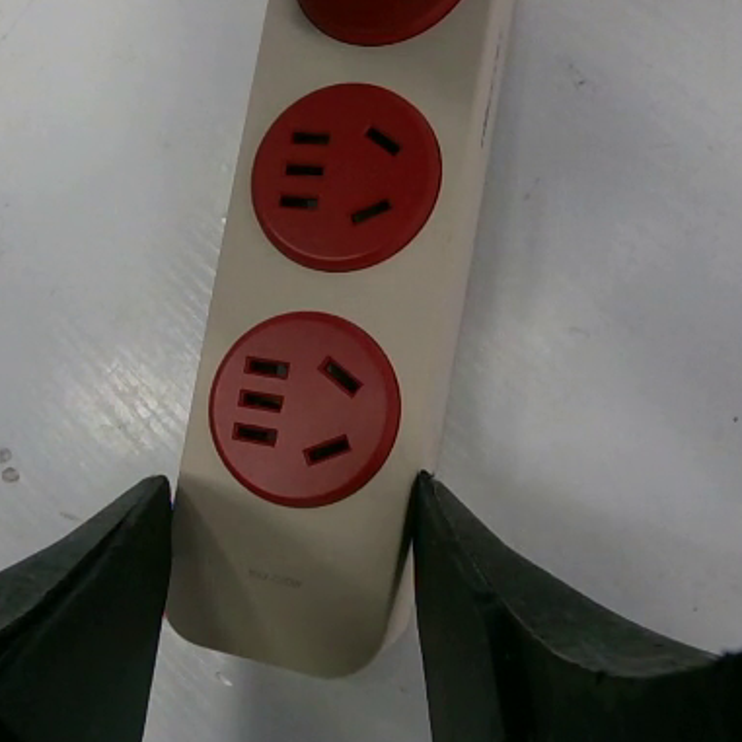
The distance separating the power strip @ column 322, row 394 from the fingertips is 0.02 m.
